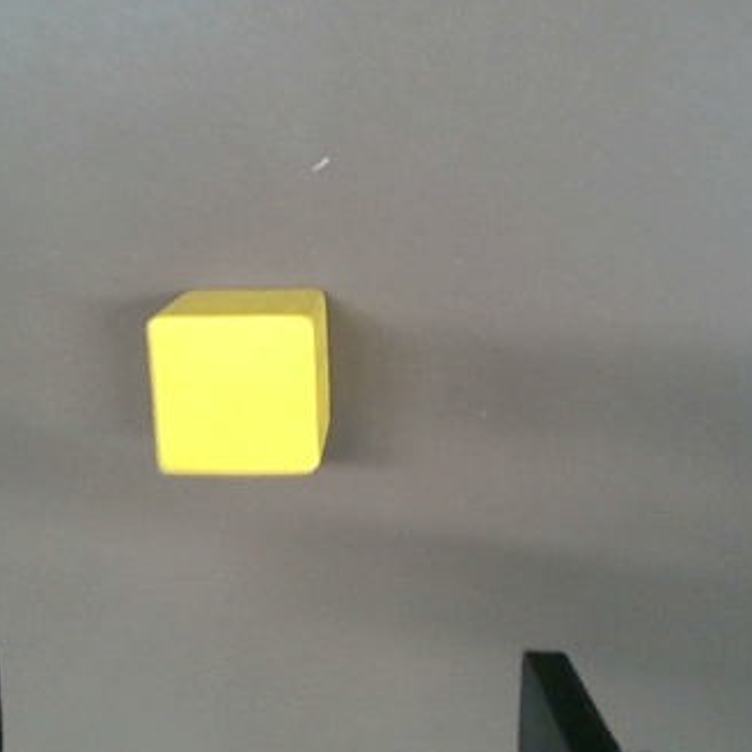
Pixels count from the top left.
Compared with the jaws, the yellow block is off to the left.
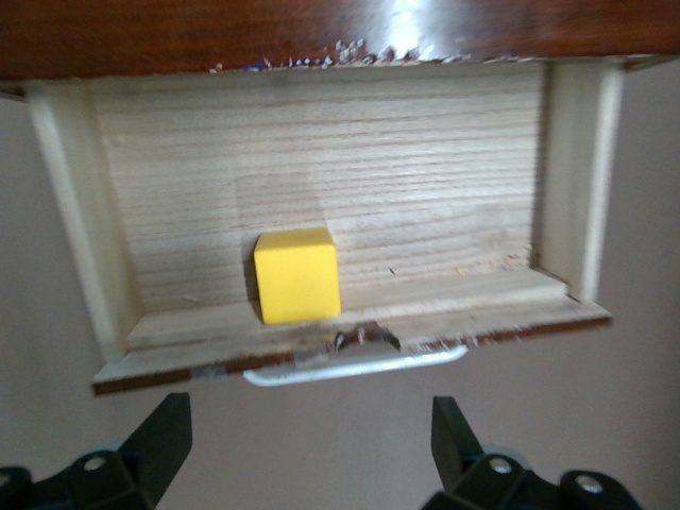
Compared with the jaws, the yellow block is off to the left.
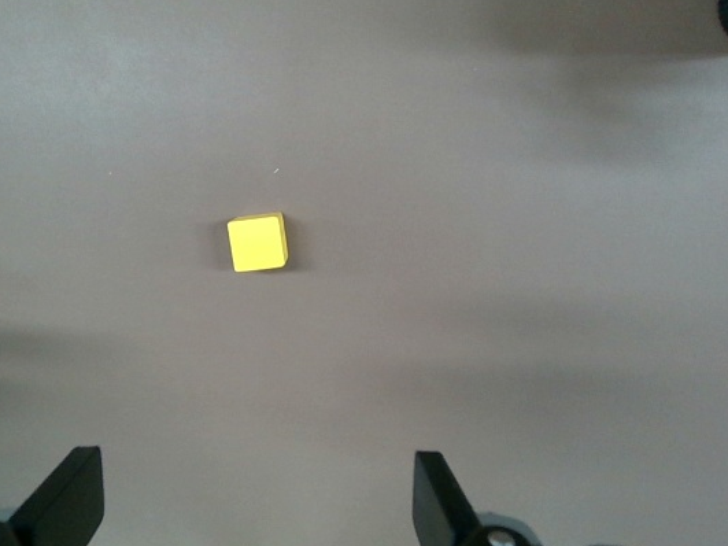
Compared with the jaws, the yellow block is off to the left.
